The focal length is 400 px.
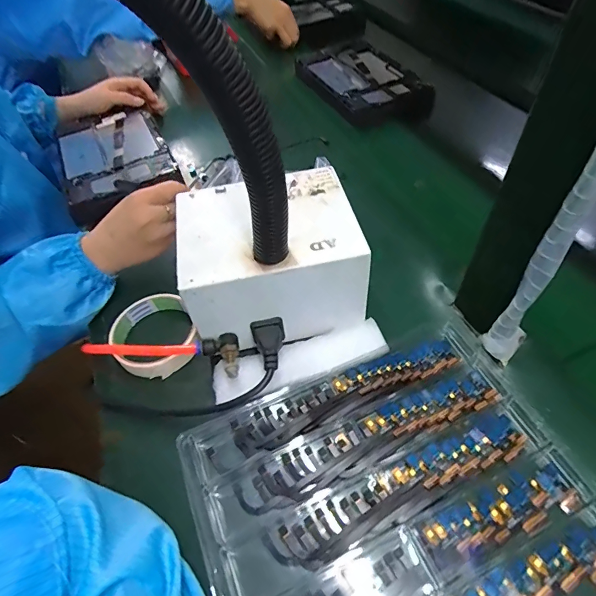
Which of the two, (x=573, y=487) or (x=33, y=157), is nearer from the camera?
(x=573, y=487)

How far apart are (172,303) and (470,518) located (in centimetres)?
33.6

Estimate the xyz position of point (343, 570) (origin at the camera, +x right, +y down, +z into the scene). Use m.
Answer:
(0.031, 0.183, 0.269)

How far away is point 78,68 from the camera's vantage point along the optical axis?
68.4 cm

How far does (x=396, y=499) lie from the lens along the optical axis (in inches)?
11.42

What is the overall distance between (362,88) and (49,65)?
50.5cm

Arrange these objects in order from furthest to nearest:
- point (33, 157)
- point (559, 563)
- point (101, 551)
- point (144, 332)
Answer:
point (33, 157), point (144, 332), point (559, 563), point (101, 551)

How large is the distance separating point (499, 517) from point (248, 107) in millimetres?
317

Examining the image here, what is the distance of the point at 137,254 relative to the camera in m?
0.419

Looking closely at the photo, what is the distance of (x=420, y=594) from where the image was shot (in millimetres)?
261

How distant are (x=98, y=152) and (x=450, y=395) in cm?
54.9

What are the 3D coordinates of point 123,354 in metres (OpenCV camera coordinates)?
(-0.157, 0.051, 0.362)

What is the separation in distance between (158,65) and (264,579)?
770 millimetres

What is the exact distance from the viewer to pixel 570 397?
13.57 inches

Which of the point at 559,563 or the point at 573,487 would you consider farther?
the point at 573,487

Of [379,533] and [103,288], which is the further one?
[103,288]

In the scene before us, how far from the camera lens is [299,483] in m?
0.301

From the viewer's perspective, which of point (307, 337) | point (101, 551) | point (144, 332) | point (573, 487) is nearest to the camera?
point (101, 551)

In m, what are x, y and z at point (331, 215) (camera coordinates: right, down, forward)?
(0.028, -0.070, 0.337)

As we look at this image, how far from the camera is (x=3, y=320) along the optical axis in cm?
40.2

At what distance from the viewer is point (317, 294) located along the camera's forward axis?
0.344 m

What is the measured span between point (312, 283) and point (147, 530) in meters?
0.206

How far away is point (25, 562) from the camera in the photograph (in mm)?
200
